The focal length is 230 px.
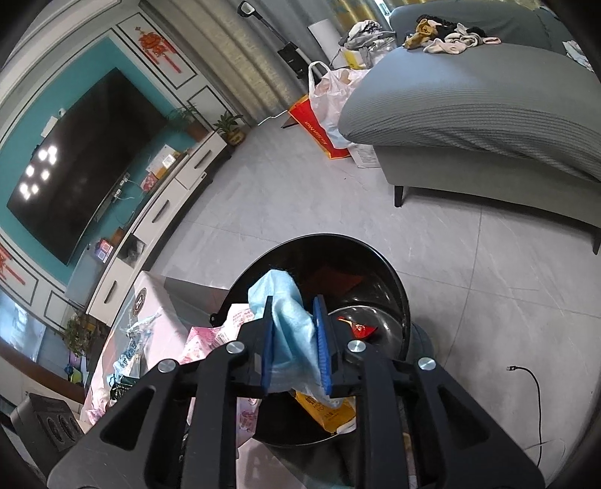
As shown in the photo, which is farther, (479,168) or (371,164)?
(371,164)

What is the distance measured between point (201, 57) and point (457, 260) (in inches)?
110.33

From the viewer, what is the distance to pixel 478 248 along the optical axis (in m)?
0.495

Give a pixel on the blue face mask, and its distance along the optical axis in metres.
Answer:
(285,312), 0.107 metres

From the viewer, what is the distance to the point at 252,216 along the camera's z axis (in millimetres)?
1214

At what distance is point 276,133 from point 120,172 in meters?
1.467

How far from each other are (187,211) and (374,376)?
2.154 metres

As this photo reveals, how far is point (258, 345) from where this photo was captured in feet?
0.270

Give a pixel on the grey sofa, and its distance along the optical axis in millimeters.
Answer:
(469, 105), 274 millimeters

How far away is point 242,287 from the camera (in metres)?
0.279

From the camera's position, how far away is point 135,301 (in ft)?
1.583

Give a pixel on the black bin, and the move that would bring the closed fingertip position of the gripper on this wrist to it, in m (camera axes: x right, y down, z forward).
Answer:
(394, 285), offset (0.079, -0.002, 0.050)

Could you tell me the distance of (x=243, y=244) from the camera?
110.9 centimetres

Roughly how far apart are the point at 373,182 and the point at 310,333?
34.11 inches

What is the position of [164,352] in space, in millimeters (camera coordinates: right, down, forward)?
(-214, 173, 297)

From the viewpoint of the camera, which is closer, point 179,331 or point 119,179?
point 179,331

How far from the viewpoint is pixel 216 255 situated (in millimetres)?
1197

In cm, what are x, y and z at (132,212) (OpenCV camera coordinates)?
(-152.0, -29.1, 171.7)

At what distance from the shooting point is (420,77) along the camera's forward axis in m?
0.381

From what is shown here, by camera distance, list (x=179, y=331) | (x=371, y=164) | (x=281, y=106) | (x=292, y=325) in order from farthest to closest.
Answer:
(x=281, y=106), (x=371, y=164), (x=179, y=331), (x=292, y=325)
